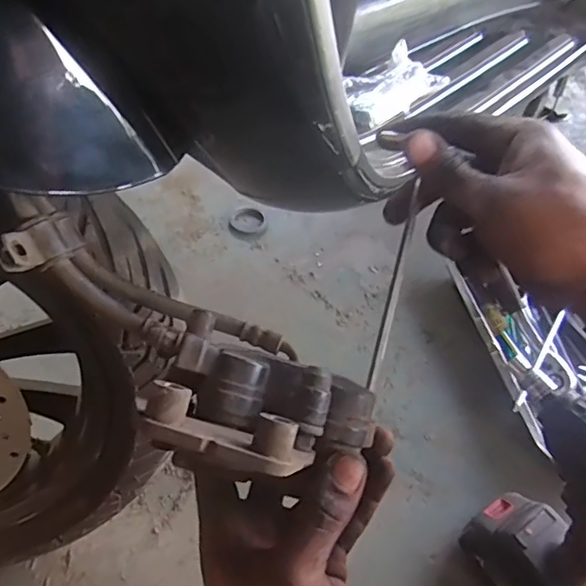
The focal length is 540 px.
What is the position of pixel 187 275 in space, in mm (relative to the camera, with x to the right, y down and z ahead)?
(-155, -26, 789)

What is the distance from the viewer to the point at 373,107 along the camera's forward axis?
446 mm

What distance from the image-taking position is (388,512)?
0.589 m

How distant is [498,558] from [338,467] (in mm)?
375

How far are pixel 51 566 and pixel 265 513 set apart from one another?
0.375 m

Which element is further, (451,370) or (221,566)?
(451,370)

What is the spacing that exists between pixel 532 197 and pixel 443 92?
0.288 m

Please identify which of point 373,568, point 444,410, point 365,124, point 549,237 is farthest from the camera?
point 444,410

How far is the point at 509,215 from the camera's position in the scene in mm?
257

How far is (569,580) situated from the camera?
48.2cm

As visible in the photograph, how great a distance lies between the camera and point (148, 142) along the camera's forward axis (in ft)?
0.966

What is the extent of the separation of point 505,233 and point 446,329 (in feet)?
1.664

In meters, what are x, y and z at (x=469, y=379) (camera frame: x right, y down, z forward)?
(0.231, 0.114, 0.713)

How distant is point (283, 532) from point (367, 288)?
567 mm

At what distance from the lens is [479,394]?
2.300 ft

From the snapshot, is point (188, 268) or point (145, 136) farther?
point (188, 268)

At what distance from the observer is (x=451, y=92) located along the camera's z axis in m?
0.502

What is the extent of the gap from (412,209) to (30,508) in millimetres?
420

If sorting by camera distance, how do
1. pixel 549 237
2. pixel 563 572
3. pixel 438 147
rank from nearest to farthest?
1. pixel 549 237
2. pixel 438 147
3. pixel 563 572

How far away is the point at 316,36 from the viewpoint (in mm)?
223

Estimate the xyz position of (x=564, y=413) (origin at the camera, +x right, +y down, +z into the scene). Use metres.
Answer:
(0.207, 0.092, 0.415)

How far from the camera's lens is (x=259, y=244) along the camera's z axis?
0.848m

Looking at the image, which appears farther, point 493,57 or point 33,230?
point 493,57
